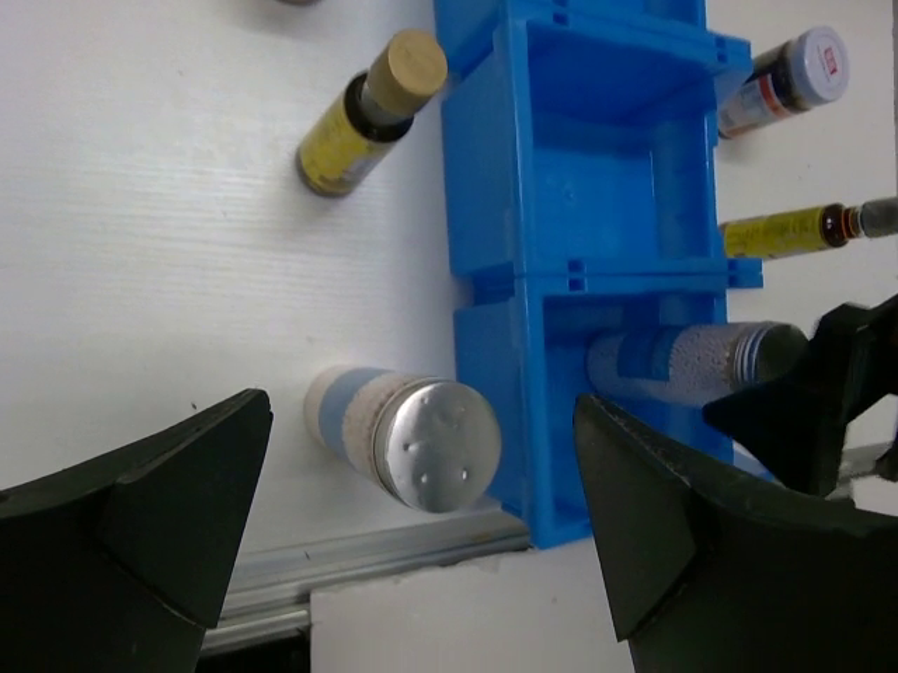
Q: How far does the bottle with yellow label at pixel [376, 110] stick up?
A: 6.0 inches
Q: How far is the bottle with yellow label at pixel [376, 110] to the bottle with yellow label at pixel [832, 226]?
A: 15.0 inches
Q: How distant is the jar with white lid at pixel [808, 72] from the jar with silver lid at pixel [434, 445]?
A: 17.5 inches
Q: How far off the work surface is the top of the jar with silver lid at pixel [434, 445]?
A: 5.9 inches
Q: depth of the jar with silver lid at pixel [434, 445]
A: 9.2 inches
